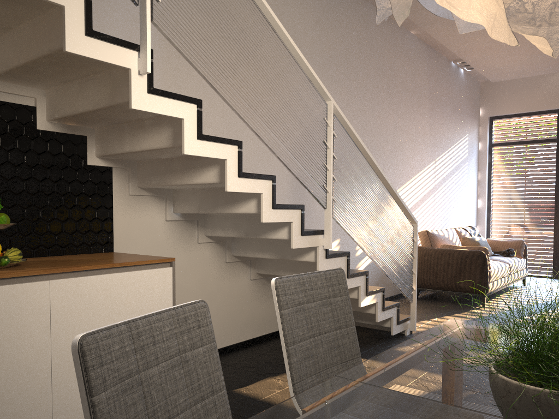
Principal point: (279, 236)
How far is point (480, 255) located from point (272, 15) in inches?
166

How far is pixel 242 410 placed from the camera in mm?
2781

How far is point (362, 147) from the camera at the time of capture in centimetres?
359

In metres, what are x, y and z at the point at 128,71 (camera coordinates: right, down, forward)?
(-0.69, -0.75, 2.19)

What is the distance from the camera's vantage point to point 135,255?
9.22 ft

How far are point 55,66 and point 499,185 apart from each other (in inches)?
332

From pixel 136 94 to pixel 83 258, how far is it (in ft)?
3.24

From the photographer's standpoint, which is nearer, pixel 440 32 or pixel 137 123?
pixel 137 123

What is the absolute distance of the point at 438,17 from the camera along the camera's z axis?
18.5 ft

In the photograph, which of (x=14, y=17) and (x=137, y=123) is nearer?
(x=14, y=17)

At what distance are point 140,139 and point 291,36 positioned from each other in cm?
237

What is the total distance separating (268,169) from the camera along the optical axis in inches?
167

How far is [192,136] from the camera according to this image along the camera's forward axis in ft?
7.80

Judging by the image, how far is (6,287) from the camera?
6.53ft

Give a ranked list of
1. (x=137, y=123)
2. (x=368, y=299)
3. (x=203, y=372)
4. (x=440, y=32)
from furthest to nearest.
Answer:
(x=440, y=32) > (x=368, y=299) > (x=137, y=123) > (x=203, y=372)

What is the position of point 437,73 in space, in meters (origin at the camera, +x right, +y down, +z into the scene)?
(2.37, -2.43, 7.24)

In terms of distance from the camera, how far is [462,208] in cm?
833

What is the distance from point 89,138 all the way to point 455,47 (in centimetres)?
557

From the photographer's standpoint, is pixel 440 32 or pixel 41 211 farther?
pixel 440 32

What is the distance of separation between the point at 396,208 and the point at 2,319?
3053mm

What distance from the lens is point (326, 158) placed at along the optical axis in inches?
127

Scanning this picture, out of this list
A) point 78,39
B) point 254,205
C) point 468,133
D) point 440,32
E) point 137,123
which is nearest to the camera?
point 78,39

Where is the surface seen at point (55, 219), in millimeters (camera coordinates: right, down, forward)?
(-1272, -94, 2743)
